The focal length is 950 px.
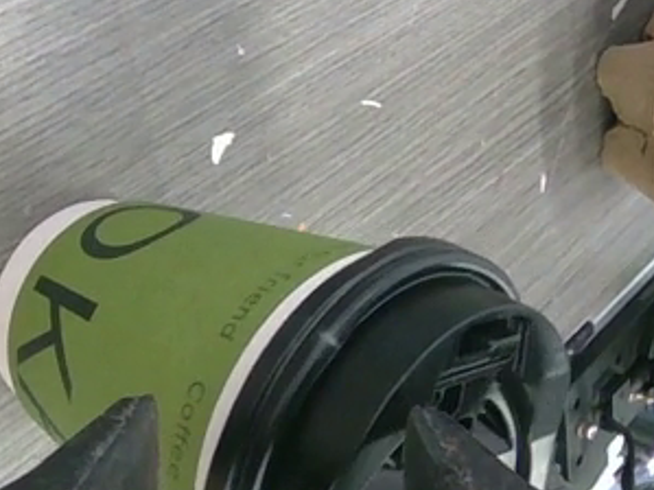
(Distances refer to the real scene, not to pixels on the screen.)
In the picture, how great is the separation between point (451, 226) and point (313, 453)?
0.23 m

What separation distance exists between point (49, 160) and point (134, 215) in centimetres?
3.1

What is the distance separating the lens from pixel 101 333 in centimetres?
19.1

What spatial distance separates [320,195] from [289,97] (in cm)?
3.7

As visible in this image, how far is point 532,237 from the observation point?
0.42 meters

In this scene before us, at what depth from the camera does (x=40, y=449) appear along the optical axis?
9.95 inches

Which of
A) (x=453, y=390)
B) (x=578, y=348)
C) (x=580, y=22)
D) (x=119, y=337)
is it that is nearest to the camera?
(x=453, y=390)

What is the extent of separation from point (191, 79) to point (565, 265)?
0.25 meters

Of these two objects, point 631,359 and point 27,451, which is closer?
point 27,451

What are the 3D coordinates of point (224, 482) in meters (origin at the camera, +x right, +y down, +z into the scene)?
(-0.017, 0.039, 0.152)

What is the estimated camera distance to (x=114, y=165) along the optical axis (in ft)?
0.81

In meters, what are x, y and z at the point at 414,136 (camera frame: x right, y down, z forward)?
(0.030, -0.038, 0.339)

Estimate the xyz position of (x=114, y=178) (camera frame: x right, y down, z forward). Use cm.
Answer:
(-5.6, -1.7, 24.9)

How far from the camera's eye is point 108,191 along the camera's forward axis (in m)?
0.25

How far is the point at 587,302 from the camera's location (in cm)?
47.7

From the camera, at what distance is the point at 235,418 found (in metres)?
0.15

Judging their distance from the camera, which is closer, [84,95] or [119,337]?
[119,337]

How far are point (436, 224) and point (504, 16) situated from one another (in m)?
0.08

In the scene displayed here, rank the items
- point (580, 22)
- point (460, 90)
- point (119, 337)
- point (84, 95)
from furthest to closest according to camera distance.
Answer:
1. point (580, 22)
2. point (460, 90)
3. point (84, 95)
4. point (119, 337)

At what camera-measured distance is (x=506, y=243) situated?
403mm

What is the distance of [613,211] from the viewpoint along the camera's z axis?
0.47 m

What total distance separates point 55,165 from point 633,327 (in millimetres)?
353

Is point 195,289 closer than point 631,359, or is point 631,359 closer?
point 195,289
